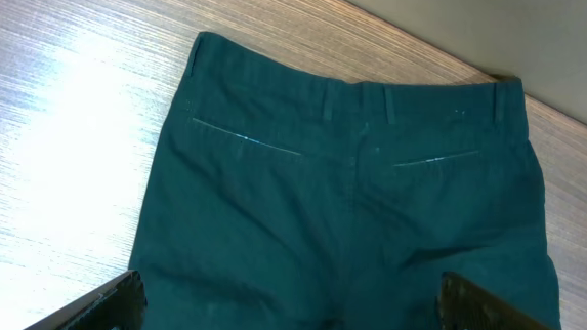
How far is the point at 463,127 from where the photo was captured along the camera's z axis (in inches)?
17.33

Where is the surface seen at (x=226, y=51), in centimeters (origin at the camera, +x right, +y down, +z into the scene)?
(-7.5, -12.8, 37.8)

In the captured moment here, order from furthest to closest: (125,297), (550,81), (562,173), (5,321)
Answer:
(562,173)
(550,81)
(5,321)
(125,297)

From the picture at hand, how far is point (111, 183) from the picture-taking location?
0.356m

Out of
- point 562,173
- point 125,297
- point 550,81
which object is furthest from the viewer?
point 562,173

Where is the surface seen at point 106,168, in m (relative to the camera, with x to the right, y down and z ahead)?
(-0.202, 0.004, 0.356)

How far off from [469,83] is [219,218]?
37.2cm

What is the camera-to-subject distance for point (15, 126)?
0.341 m

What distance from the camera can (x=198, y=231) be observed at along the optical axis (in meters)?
0.360

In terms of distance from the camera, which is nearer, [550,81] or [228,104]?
[228,104]

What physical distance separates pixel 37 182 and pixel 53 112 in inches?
2.99

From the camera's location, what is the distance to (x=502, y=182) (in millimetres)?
449

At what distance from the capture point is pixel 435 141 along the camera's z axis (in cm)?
43.1

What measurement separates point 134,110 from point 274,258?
225 millimetres

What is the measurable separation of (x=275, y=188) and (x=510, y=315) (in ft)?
1.057

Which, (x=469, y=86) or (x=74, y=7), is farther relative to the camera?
(x=469, y=86)

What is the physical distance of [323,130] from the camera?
0.400 m

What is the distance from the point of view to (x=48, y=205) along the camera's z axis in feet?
1.125

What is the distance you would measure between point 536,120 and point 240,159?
1.375 ft

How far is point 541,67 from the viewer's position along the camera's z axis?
40.0 centimetres

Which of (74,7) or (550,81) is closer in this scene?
(74,7)

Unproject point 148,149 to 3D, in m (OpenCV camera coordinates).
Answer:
(-0.160, -0.017, 0.366)

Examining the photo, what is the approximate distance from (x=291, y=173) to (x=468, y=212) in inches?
9.63
